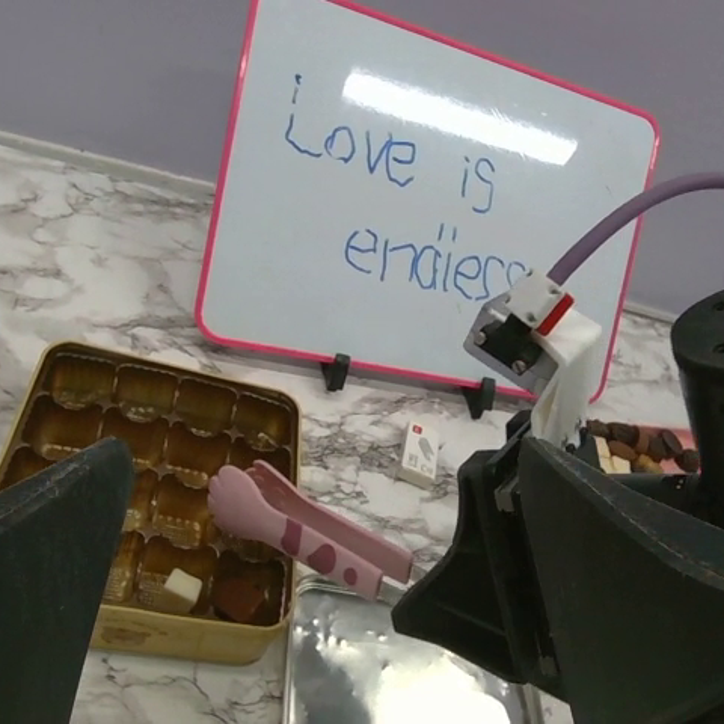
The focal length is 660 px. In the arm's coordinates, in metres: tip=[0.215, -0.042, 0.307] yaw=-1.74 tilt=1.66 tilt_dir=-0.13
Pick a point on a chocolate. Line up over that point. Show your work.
Chocolate: at (234, 595)
Where the gripper would land: below the picture
Offset right in the picture ≈ 0.035 m
Offset up in the picture ≈ 0.094 m
Picture right, in the arm's axes = (cos(yaw), sin(yaw)) = (cos(-1.74), sin(-1.74)) = (-0.168, -0.986)
Picture up, in the arm's axes = (-sin(yaw), cos(yaw)) = (0.986, -0.168)
Move = offset right × picture right + offset up × picture up = 0.035 × (-0.168, -0.986) + 0.094 × (0.986, -0.168) = (0.087, -0.050) m
Goal = tip + move = (0.215, -0.042) + (0.087, -0.050) = (0.302, -0.092) m
Length of the move = √(0.087² + (-0.050)²) = 0.100 m
Lined up before the move (within 0.02 m)? 0.100 ≥ 0.02, so no
